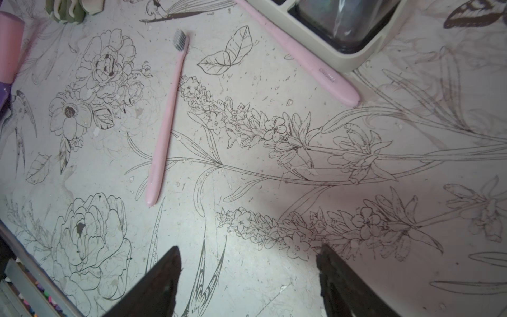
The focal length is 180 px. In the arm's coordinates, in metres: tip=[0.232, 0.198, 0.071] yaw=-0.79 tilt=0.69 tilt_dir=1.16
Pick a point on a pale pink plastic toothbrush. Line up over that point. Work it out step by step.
Pale pink plastic toothbrush: at (326, 76)
Spot straight below the gripper: (271, 231)
Error right in the image ≈ 0.051 m
Error up in the image ≈ 0.121 m
Image right, in the arm's axes = (cos(yaw), sin(yaw)) = (cos(-0.79), sin(-0.79)) = (0.704, -0.710)
Image up, in the arm's axes = (-sin(yaw), cos(yaw)) = (0.710, 0.704)
Move = error right * image right + error up * image up = 0.051 * (0.704, -0.710) + 0.121 * (0.710, 0.704) = (0.122, 0.049) m
New position = tip + move = (0.232, 0.198) + (0.122, 0.049) = (0.354, 0.247) m
Distance to move = sqrt(0.122^2 + 0.049^2) = 0.131 m
Lined up before moving (within 0.02 m)? 0.131 >= 0.02, so no
